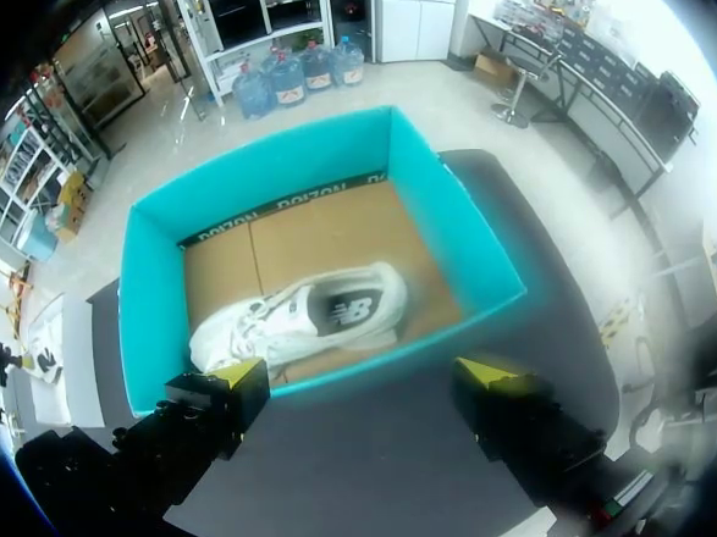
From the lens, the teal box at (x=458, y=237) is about 279 mm away.
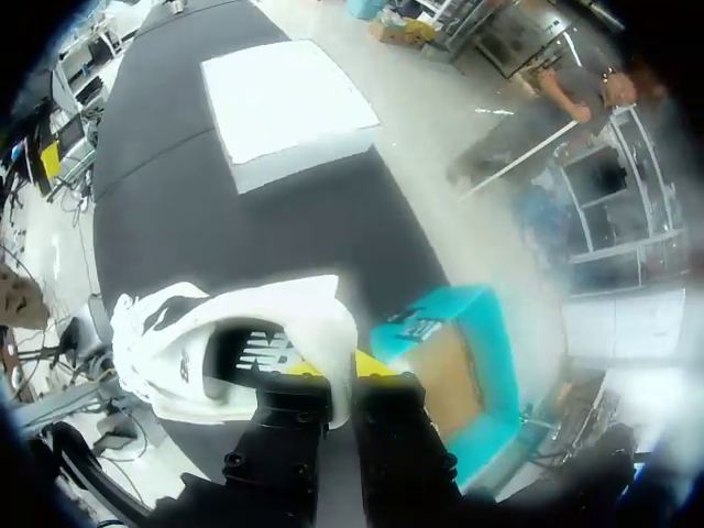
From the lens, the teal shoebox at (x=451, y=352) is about 456 mm away.
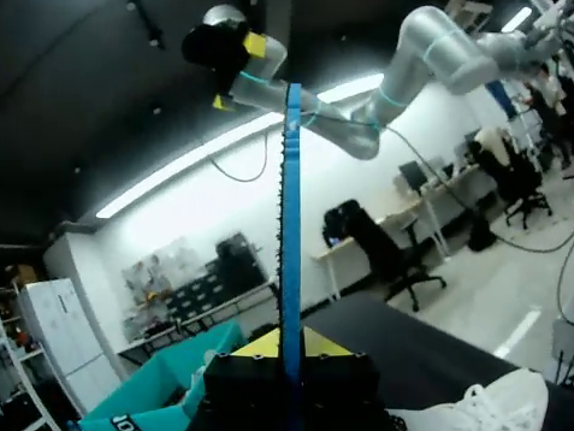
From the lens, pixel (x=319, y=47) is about 3125 mm away.
